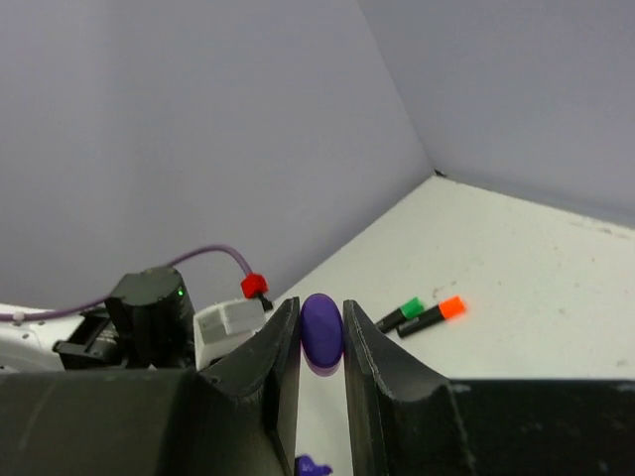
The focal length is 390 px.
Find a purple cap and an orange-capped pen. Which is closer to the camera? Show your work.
Purple cap: pixel (321, 329), depth ≈ 13.3 cm
Orange-capped pen: pixel (436, 317), depth ≈ 56.5 cm
Depths: 13.3 < 56.5
Closer to the camera: purple cap
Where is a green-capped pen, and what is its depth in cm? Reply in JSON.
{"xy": [401, 314], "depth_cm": 60.4}
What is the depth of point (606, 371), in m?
0.404
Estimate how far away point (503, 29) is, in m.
0.509
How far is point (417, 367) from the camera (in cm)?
8.1
